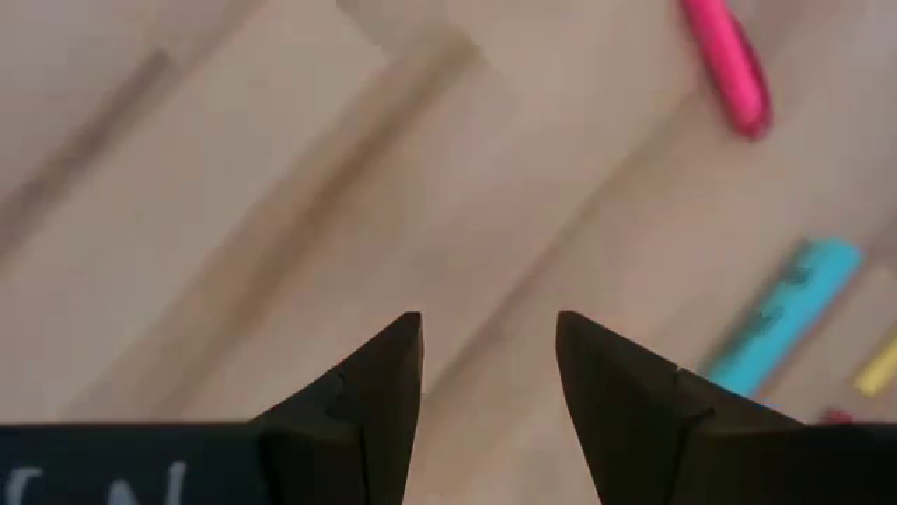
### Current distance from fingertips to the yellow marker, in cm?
roughly 24.8 cm

